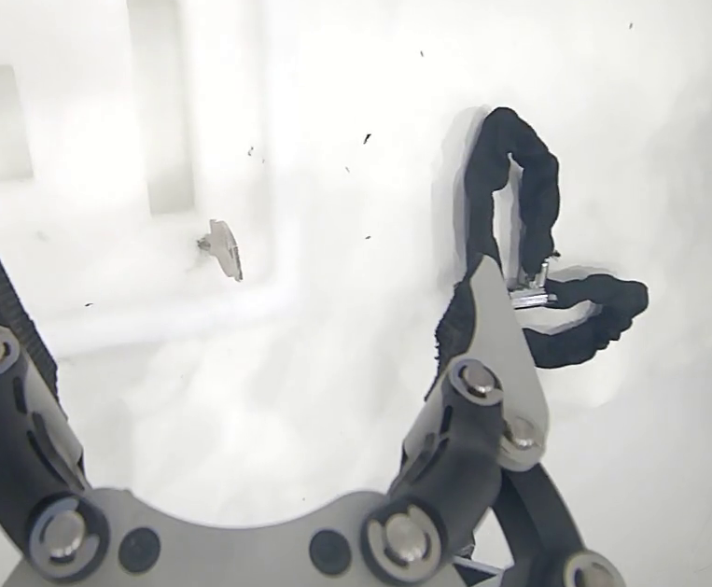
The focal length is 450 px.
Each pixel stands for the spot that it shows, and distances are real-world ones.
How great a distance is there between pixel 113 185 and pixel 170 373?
0.12 meters

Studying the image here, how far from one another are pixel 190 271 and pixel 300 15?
14.6 centimetres

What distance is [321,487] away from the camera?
1.185 feet

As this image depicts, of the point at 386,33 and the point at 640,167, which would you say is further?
the point at 640,167

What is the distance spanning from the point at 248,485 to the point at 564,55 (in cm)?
36.0

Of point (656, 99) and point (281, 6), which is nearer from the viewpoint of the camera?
point (281, 6)

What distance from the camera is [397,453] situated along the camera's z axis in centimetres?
38.7

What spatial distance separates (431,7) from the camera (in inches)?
9.73

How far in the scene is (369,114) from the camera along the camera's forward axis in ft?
0.83

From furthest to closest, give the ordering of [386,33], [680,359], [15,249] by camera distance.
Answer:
[680,359]
[386,33]
[15,249]

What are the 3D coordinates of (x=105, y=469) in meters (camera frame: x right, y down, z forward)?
(-0.152, 0.112, 0.260)

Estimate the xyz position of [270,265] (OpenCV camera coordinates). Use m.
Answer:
(-0.049, -0.016, 0.260)

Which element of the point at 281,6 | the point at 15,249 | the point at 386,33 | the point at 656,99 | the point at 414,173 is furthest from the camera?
the point at 656,99

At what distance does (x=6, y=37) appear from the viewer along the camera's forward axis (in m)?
0.15

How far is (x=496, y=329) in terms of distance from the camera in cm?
11.0

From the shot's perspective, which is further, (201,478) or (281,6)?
(201,478)

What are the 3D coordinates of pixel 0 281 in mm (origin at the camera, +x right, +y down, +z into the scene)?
(-80, -1, 86)

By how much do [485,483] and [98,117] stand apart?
0.20 m

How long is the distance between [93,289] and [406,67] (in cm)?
21.3

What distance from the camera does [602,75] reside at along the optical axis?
331 millimetres

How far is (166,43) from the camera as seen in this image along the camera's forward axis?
0.596ft

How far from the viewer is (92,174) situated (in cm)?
18.7

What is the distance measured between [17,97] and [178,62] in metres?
0.08
